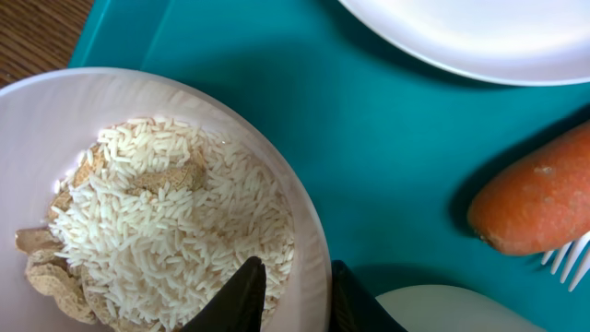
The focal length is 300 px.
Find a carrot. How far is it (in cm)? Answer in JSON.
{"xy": [540, 199], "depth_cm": 9.8}
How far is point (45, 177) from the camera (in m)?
0.101
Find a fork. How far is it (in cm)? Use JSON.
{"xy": [571, 263], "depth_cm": 12.2}
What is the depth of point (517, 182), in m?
0.102
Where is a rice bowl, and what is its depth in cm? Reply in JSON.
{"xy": [55, 120], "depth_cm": 9.2}
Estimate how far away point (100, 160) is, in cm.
10.4
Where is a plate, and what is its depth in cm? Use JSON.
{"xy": [479, 37], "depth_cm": 10.9}
